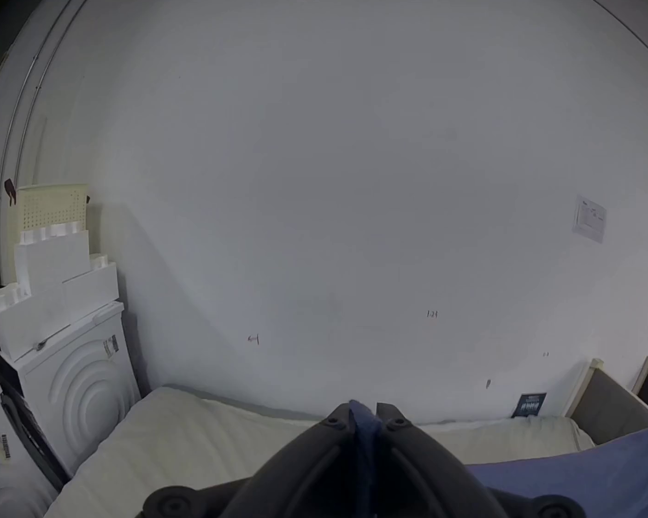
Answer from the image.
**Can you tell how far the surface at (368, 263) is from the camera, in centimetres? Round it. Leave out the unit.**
86

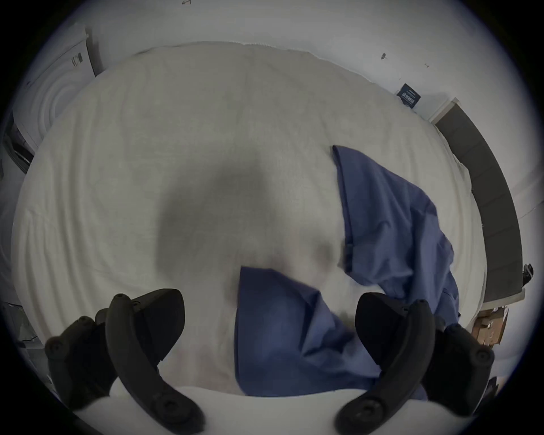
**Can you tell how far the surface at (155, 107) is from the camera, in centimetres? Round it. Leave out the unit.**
16

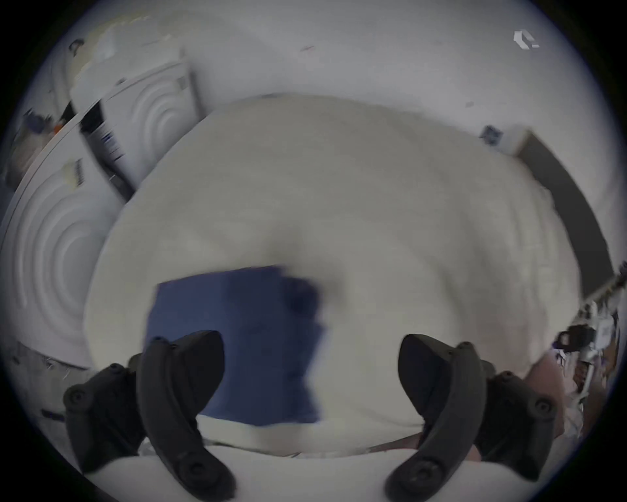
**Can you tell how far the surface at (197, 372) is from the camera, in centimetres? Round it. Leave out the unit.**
6

